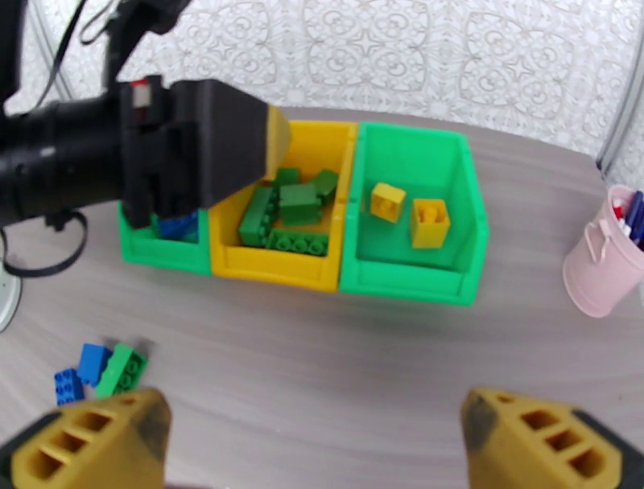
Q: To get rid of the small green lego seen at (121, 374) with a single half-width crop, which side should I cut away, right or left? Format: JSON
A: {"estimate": "left"}
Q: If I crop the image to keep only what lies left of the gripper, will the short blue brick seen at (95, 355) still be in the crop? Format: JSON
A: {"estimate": "yes"}
